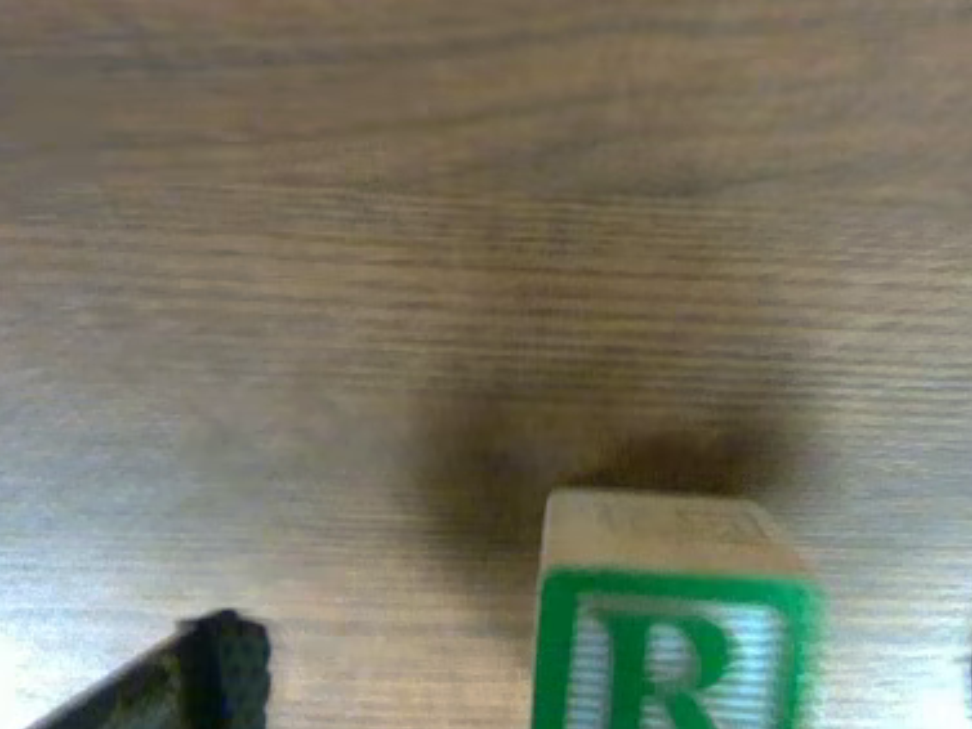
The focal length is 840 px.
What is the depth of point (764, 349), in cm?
11.8
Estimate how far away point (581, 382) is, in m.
0.118
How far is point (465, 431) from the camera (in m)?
0.118
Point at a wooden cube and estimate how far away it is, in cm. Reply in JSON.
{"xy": [676, 616], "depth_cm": 8.8}
